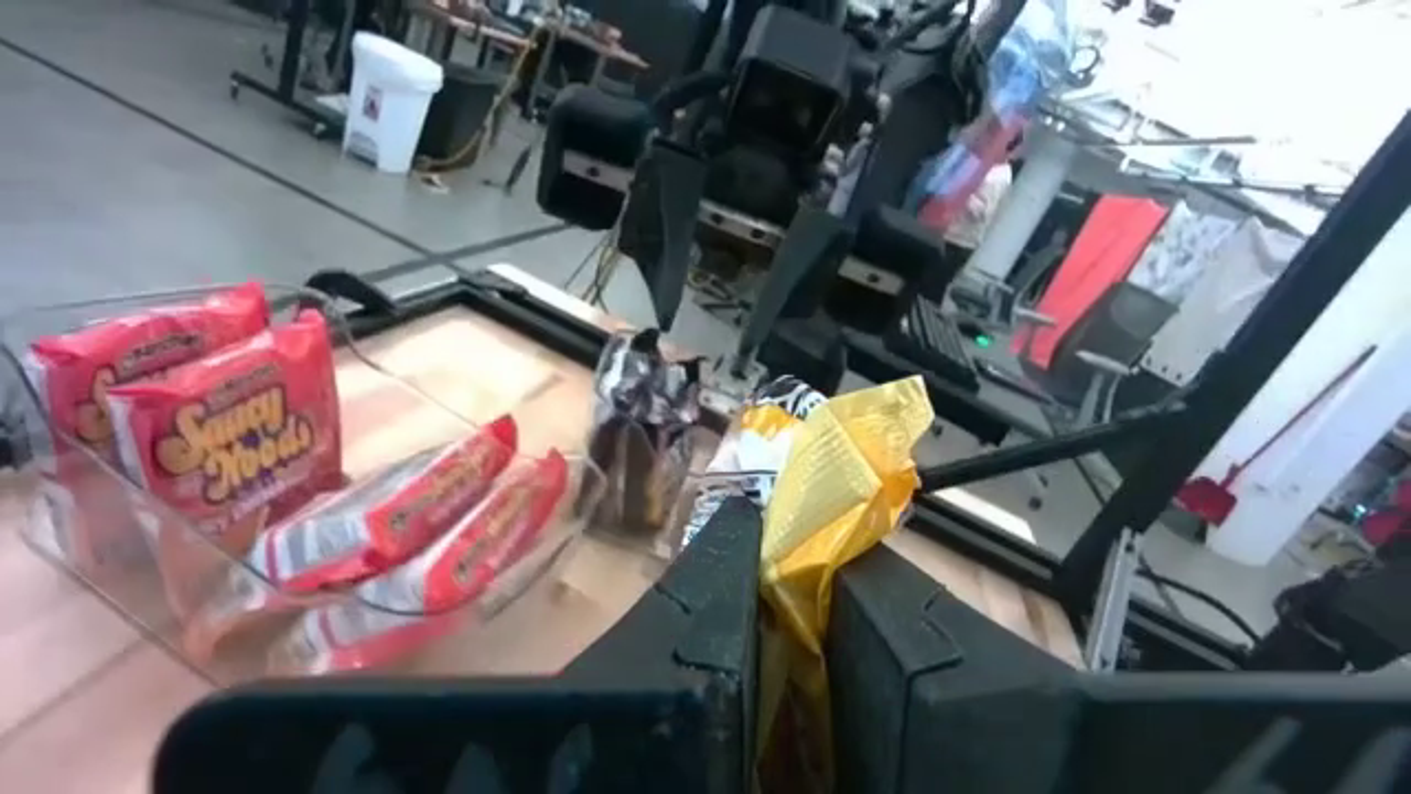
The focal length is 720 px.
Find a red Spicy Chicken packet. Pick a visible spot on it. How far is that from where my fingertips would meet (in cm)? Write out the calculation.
Where the fingertips would meet: at (777, 529), depth ≈ 11.0 cm
Red Spicy Chicken packet: at (360, 631), depth ≈ 29.8 cm
Forward = object depth - fingertip depth = 29.8 - 11.0 = 18.8 cm
Right of the fingertips ≈ -15.8 cm
Down from the fingertips ≈ 7.6 cm
Straight-line distance = √(forward² + right² + down²) = √(18.8² + (-15.8)² + 7.6²) = 25.7 cm
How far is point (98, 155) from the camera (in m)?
2.648
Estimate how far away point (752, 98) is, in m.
0.309
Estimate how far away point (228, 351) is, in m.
0.351
